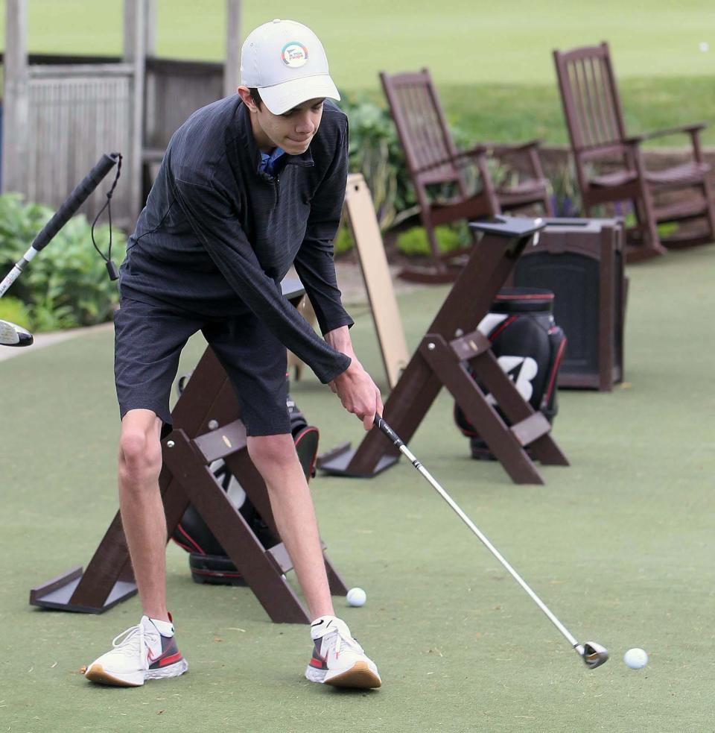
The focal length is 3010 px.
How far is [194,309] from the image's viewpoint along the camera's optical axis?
24.9ft

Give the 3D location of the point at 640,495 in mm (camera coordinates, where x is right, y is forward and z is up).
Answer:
(1073, 11398, -488)

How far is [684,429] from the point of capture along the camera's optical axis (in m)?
13.7

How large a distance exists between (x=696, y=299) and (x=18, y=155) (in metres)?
5.14

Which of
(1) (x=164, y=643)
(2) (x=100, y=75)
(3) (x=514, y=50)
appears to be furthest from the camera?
(3) (x=514, y=50)

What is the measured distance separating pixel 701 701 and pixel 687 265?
1743 centimetres

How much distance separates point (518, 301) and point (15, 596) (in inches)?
177

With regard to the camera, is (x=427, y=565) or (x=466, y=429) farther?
(x=466, y=429)

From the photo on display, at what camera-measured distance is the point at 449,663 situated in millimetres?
7820

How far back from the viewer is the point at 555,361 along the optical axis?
42.0 feet

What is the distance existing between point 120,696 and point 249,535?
4.35ft

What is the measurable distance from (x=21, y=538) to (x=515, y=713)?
3572 mm

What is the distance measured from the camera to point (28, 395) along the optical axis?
15398mm

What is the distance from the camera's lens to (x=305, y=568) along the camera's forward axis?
7.50 metres

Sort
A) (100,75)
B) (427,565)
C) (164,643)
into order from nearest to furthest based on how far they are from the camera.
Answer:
1. (164,643)
2. (427,565)
3. (100,75)

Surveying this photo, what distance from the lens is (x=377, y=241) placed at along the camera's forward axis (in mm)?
14961

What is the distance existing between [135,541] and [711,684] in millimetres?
1473

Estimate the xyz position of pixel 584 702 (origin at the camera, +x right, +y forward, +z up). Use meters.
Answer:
(0.54, 7.23, -0.81)

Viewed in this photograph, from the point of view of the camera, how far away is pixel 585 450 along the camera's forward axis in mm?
13031

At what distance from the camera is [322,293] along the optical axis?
787cm

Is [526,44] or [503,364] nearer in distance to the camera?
[503,364]

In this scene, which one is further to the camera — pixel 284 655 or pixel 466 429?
pixel 466 429

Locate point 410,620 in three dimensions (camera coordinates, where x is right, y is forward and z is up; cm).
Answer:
(15, 856, -72)
